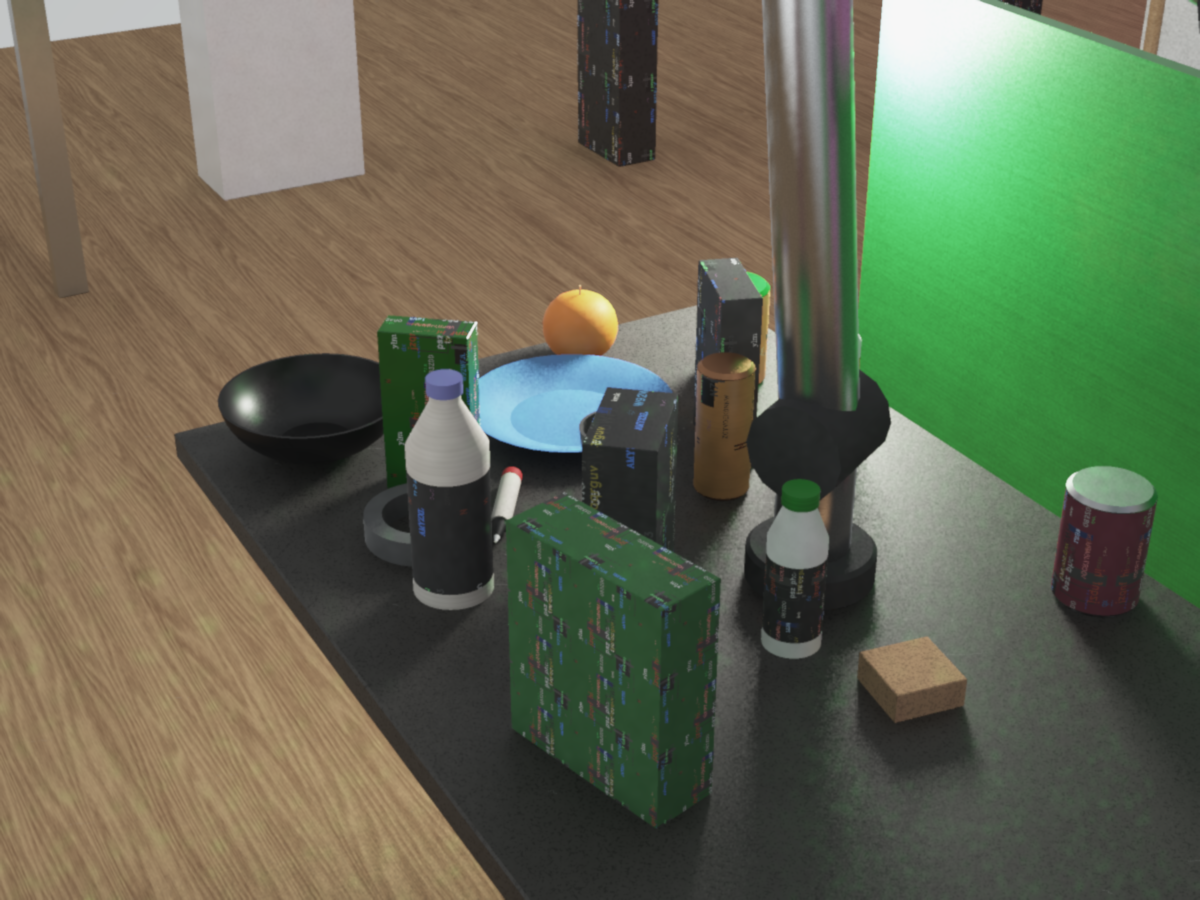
The Euclidean distance from the bottle located at <795, 574> to the marker located at <505, 500> measures thirty-three centimetres.
The estimated depth of the bottle located at <795, 574> from the camera is one hundred thirty-nine centimetres.
The camera's distance to the marker located at <505, 500> comes out to one hundred sixty-one centimetres.
The can located at <1103, 541> appears at a camera distance of one hundred forty-four centimetres.
As the crow flies, the can located at <1103, 541> to point <39, 256> is three hundred twenty-six centimetres.
The camera is separated from point <686, 371> by one hundred eighty-nine centimetres.
